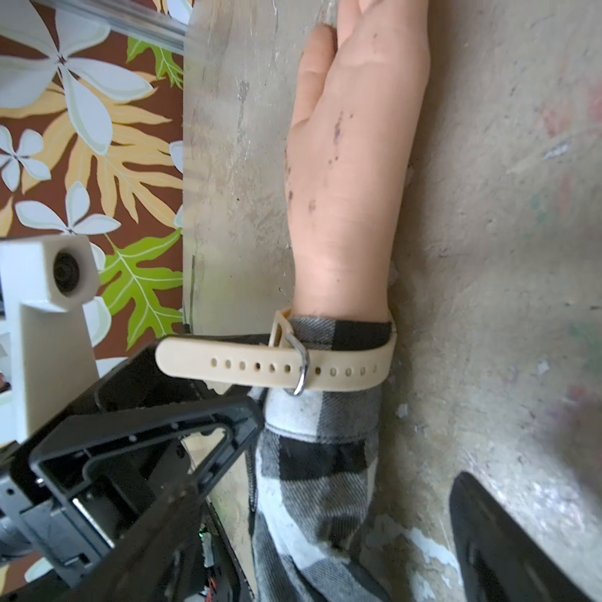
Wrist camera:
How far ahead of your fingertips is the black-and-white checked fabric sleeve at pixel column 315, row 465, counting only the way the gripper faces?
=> 1.0 in
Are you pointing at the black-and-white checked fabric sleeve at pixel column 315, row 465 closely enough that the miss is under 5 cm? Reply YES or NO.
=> YES
